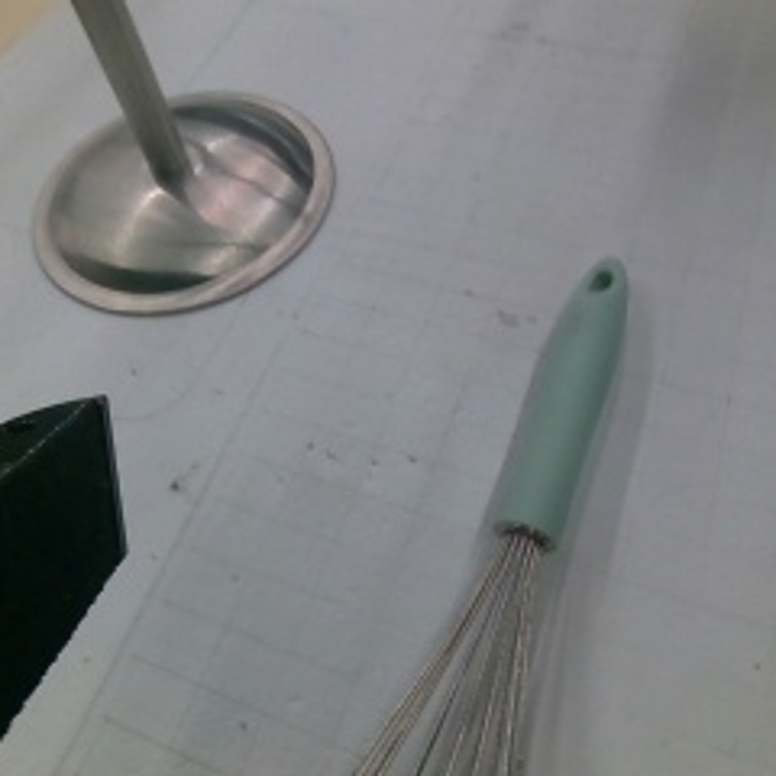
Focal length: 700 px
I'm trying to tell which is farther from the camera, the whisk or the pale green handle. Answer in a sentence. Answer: The pale green handle is further.
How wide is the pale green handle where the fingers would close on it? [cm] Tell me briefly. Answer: Close to 2.4 centimetres.
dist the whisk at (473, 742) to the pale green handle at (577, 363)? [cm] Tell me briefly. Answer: Estimated: 12.9 centimetres.
